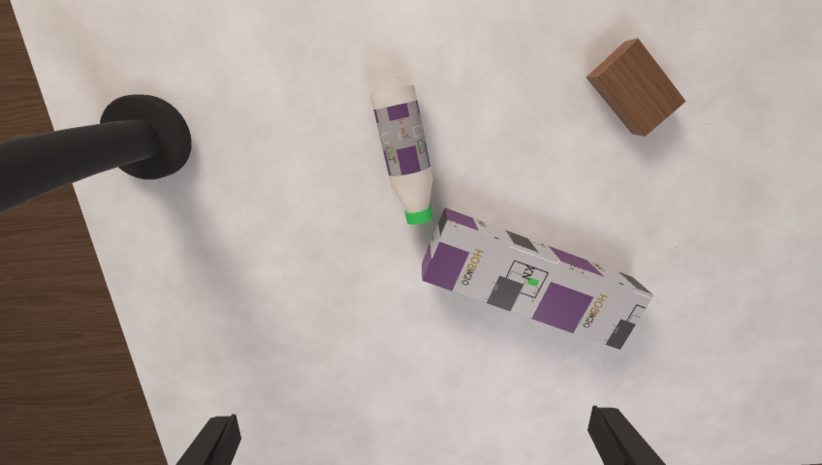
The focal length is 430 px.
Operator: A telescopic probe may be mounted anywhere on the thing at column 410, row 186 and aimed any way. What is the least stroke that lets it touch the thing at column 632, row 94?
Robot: about 178 mm
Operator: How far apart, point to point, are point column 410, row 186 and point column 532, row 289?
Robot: about 177 mm
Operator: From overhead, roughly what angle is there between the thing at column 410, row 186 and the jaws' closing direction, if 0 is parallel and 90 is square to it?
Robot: about 78°
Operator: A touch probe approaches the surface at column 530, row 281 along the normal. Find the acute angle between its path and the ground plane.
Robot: about 90°
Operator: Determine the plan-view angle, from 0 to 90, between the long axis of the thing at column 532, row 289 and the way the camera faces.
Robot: about 71°
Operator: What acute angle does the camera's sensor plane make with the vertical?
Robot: about 72°
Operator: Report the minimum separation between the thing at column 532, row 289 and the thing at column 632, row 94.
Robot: about 150 mm
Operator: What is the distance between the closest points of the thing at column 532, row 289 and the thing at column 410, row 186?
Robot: about 11 mm
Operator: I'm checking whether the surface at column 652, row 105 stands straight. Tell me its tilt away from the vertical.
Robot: about 90°
